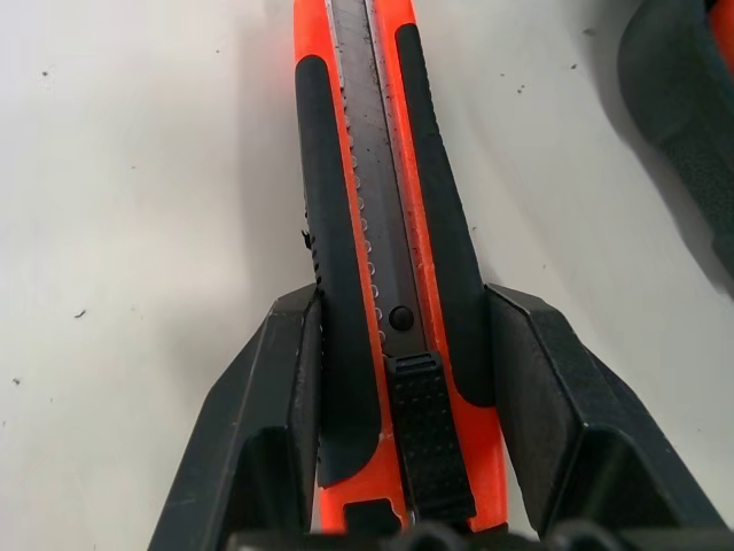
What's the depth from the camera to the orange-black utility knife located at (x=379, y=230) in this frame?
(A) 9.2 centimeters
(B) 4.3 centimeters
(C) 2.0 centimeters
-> A
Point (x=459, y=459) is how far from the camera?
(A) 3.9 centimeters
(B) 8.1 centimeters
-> B
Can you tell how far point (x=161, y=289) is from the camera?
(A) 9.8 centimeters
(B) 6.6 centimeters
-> A
